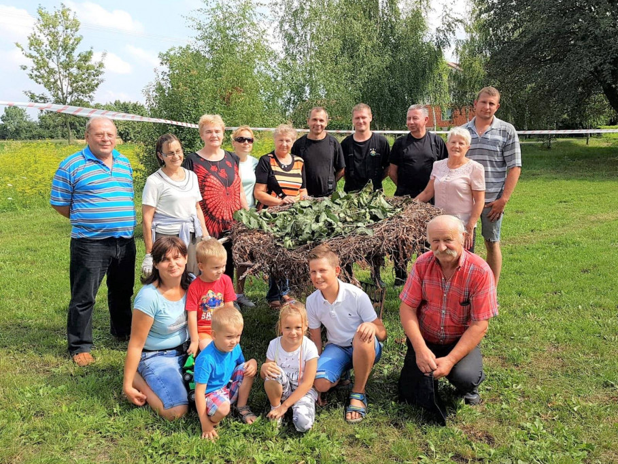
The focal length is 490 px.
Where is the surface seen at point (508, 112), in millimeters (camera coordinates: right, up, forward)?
(9449, 5661, 23243)

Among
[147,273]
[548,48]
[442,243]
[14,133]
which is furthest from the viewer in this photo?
[14,133]

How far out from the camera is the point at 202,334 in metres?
3.67

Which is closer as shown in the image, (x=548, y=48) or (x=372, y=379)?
(x=372, y=379)

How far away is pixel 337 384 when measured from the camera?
3.73 meters

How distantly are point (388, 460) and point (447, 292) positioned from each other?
112 cm

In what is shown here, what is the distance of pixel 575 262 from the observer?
6717mm

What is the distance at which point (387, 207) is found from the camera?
4.24 m

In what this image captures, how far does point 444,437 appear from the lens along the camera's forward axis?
3.08 m

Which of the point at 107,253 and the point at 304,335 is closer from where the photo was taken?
the point at 304,335

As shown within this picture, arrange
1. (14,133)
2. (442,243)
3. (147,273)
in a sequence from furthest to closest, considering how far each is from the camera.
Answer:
(14,133) > (147,273) > (442,243)

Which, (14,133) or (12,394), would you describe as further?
(14,133)

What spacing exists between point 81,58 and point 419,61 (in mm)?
18427

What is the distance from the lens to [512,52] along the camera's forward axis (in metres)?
17.8

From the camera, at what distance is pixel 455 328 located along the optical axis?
336cm

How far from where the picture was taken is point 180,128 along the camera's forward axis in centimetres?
841

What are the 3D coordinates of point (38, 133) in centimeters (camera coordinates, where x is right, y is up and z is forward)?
(-2117, 769, 3800)

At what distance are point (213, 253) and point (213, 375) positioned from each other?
2.79 ft

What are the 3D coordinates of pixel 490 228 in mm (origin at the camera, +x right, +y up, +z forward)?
(1853, 31, 5001)

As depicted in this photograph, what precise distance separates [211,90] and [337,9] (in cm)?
1662

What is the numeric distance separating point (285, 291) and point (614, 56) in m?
15.4

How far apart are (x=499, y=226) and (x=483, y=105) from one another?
48.1 inches

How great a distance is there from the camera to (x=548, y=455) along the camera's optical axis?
9.31 feet
